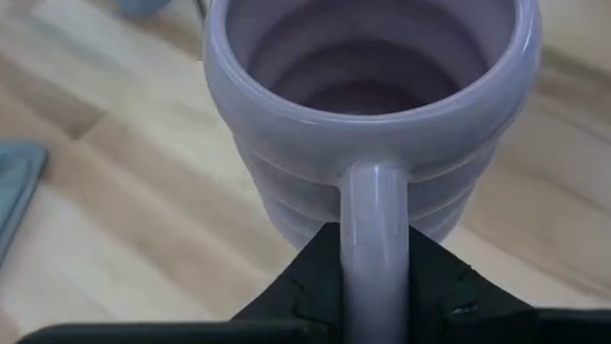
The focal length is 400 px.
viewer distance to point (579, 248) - 29.4 cm
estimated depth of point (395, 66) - 15.0 cm
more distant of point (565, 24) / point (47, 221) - point (47, 221)
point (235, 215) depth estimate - 32.9 cm
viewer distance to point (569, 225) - 30.2 cm
